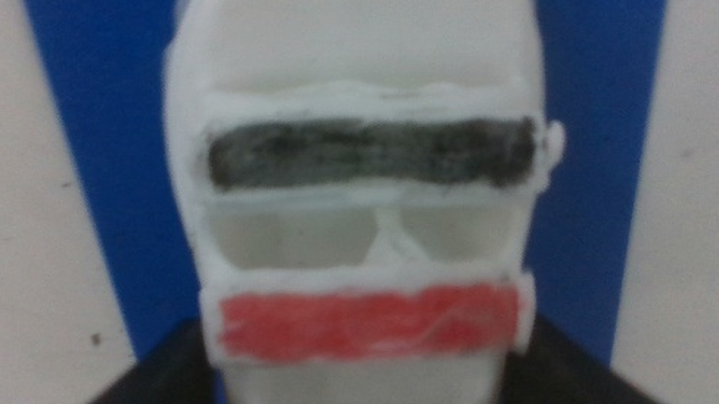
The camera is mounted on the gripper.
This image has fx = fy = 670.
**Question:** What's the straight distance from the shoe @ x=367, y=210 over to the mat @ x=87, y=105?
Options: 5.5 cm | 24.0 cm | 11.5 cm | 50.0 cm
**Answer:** 5.5 cm

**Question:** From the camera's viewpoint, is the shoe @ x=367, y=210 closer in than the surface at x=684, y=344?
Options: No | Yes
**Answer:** Yes

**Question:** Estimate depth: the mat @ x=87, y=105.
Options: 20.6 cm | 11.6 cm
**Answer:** 11.6 cm

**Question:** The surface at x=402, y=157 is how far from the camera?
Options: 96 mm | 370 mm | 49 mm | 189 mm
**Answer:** 96 mm

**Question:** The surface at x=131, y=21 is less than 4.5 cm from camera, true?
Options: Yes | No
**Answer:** No

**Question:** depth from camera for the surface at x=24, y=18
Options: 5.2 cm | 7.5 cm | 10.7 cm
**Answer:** 10.7 cm

